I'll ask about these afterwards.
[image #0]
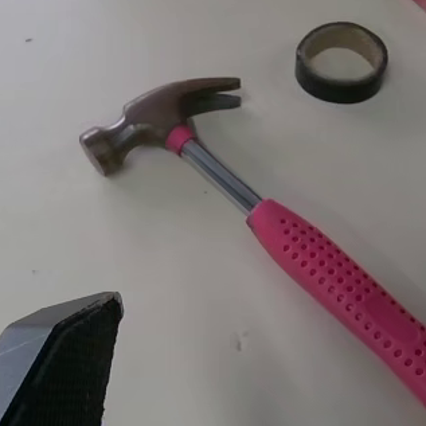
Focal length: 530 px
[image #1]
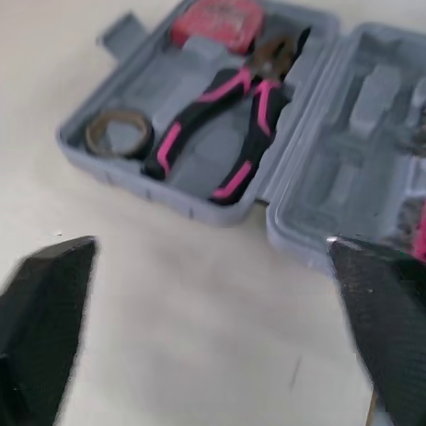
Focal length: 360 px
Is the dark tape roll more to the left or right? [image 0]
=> right
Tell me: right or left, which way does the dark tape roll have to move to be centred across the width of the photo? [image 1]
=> right
